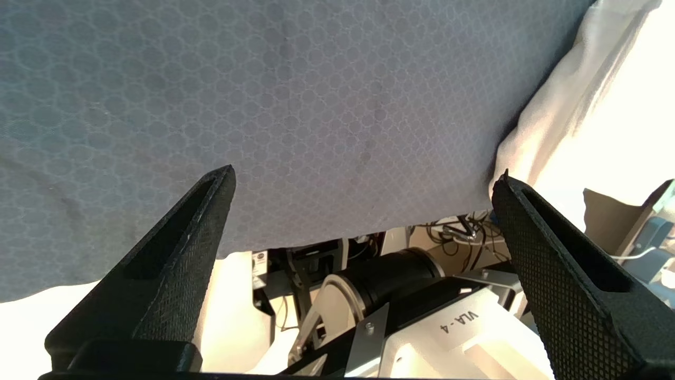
Which has the larger distance to the camera, the point at (x=156, y=274) or the point at (x=497, y=94)? -> The point at (x=497, y=94)
What's the z-distance of the point at (x=417, y=283) from the camera (m)? -> ~0.506 m
Which is the closer of the two, the point at (x=184, y=89) or the point at (x=498, y=273)? -> The point at (x=184, y=89)
What is the distance between the point at (x=498, y=273) and the point at (x=497, y=94), measured point to point (m)? -> ~0.344 m
Range to the point at (x=493, y=141) (m)? -> ~0.273 m
From the camera, how far is the point at (x=473, y=317) (m)? -> ~0.437 m
Between the point at (x=156, y=274) and the point at (x=417, y=283), what's the distance (m)? -> ~0.472 m
